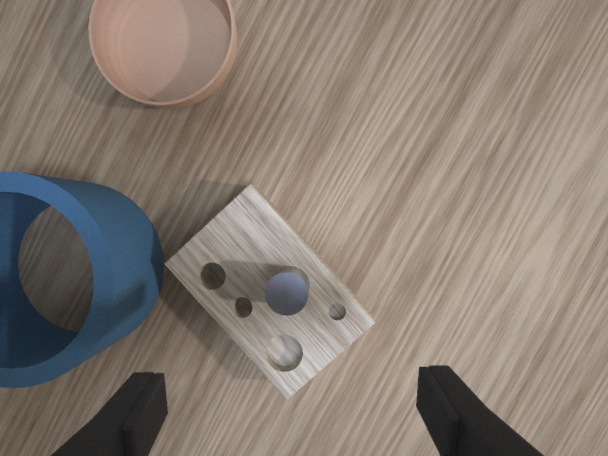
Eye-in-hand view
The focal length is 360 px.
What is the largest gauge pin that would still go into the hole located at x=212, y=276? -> ~13 mm
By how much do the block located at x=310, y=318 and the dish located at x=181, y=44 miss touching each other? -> ~50 mm
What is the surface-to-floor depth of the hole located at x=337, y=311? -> ~5 mm
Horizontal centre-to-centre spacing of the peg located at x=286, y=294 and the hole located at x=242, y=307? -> ~26 mm
